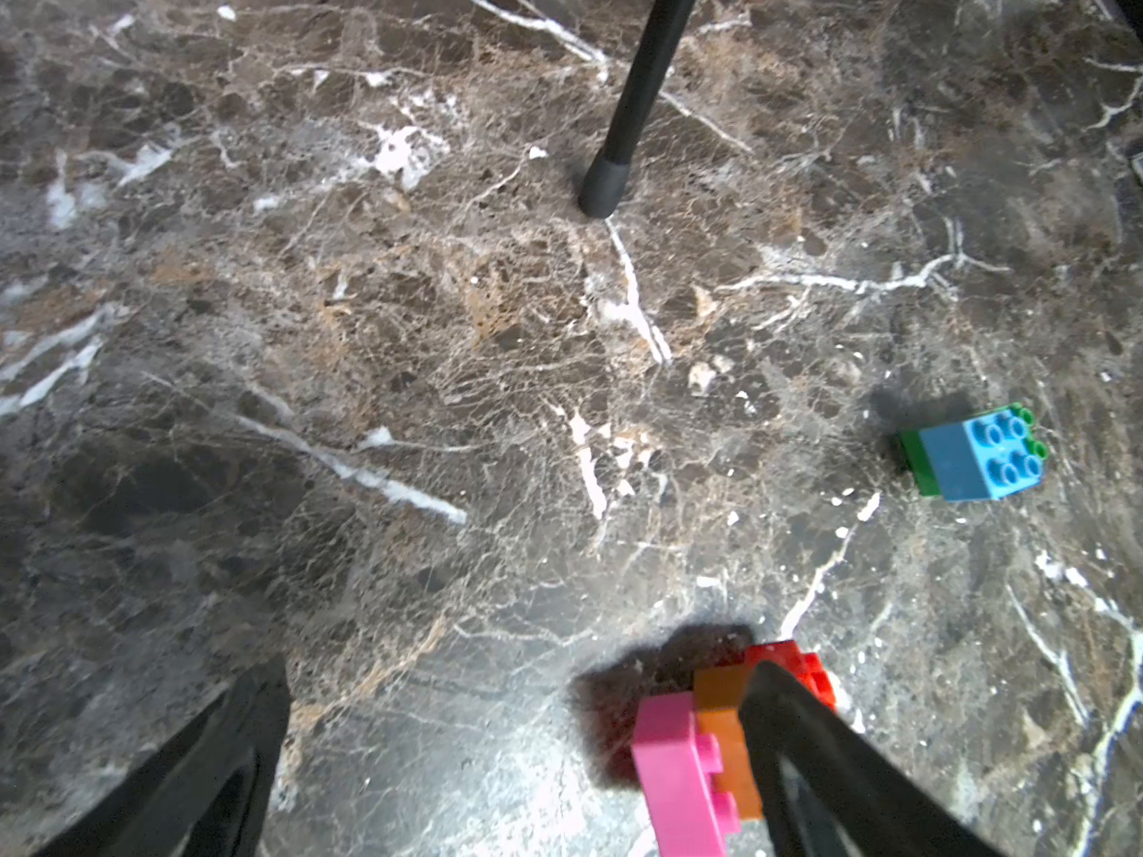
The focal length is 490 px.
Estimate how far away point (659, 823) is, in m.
0.149
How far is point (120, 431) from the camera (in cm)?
15.6
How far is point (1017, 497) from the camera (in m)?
0.265
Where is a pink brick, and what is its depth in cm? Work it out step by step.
Location: (694, 818)
Edge pixels: (642, 789), (720, 767)
Size in the image = sqrt((720 - 642)^2 + (789 - 767)^2) = 81 px
Real size: about 2.5 cm
Depth = focal length * real size / size in the image = 490 * 2.5 / 81 = 15.1 cm
